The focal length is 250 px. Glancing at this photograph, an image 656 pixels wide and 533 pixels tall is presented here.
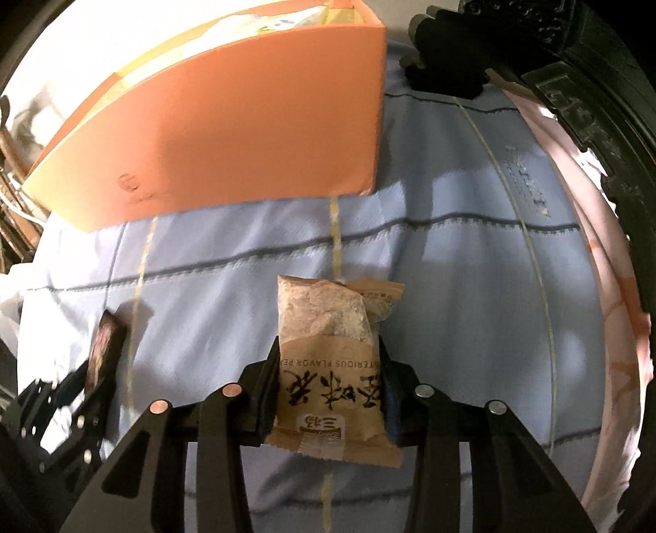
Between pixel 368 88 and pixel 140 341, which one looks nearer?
pixel 368 88

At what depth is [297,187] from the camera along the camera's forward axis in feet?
0.52

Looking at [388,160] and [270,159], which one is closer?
[270,159]

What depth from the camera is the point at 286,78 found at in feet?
0.27

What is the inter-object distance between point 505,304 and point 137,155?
0.822 feet

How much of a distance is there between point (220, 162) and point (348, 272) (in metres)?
0.10

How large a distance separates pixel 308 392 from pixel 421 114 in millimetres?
253

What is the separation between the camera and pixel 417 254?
0.15 m

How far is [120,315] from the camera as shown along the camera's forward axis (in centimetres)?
15.0

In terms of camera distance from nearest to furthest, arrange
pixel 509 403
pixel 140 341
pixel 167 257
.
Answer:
pixel 509 403 → pixel 140 341 → pixel 167 257

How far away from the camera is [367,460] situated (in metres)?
0.08

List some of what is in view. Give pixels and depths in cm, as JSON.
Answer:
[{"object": "tan snack packet", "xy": [328, 369], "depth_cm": 8.8}, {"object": "cloth", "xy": [451, 287], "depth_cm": 13.8}, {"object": "orange box", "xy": [230, 135], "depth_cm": 11.2}]

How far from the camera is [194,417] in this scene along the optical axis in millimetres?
65

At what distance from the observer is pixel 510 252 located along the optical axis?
14.3cm

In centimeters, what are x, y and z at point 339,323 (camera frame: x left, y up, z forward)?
(-0.4, -1.7, 9.5)

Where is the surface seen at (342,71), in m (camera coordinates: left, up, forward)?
(-0.005, 0.087, 0.080)

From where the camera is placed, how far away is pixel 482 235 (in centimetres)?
14.9

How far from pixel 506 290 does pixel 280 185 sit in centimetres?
16.2
